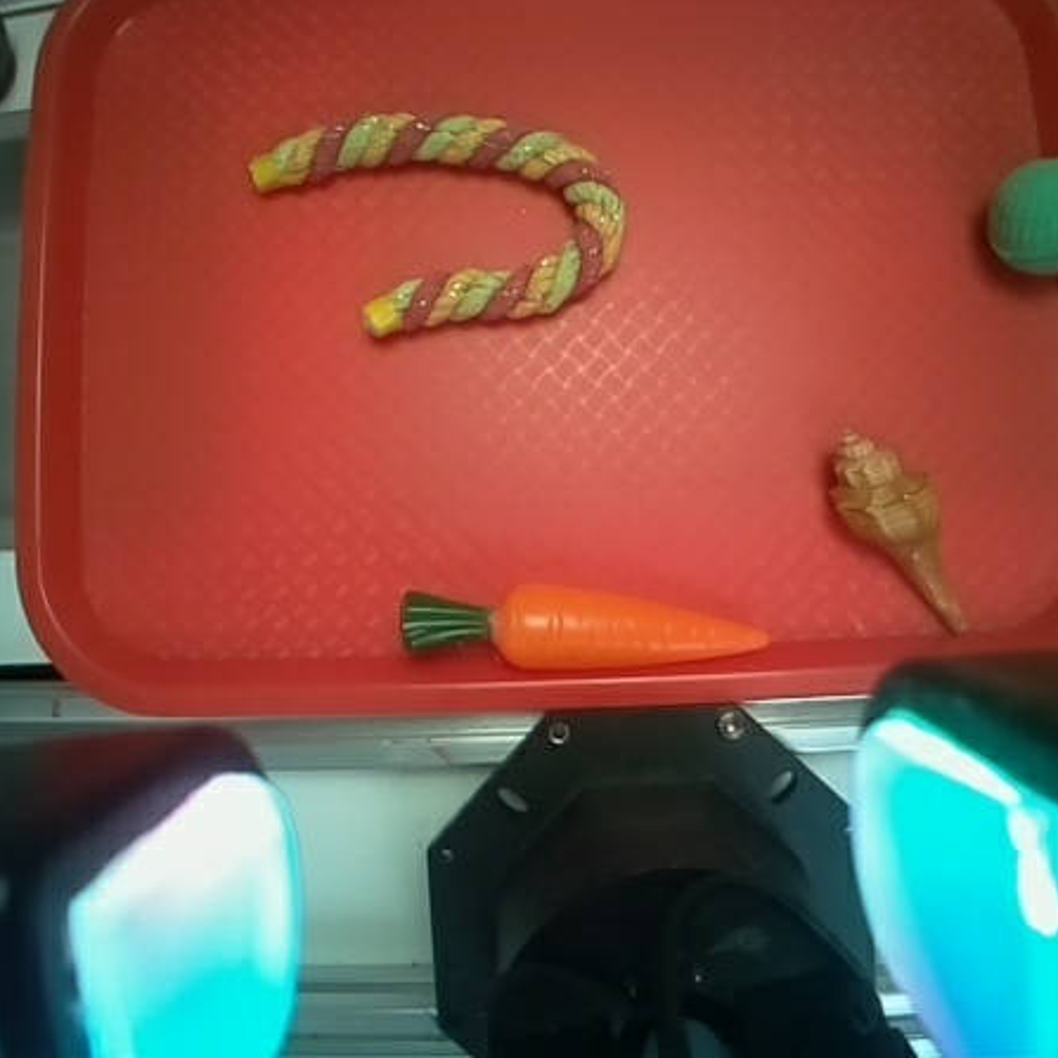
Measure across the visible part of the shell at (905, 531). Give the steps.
Physical span ≈ 2.5 cm
Edges: (884, 553), (936, 501)
Span in pixels = √((936 − 884)² + (553 − 501)²) = 74 px
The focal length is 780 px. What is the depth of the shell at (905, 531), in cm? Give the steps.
Depth = focal length × physical span / span in pixels = 780 × 2.5 / 74 = 26.4 cm
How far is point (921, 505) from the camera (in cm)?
26.7
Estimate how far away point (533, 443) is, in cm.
28.8
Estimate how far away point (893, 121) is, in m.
0.30
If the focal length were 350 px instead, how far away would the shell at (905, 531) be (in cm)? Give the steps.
Depth = focal length × physical span / span in pixels = 350 × 2.5 / 74 = 11.8 cm
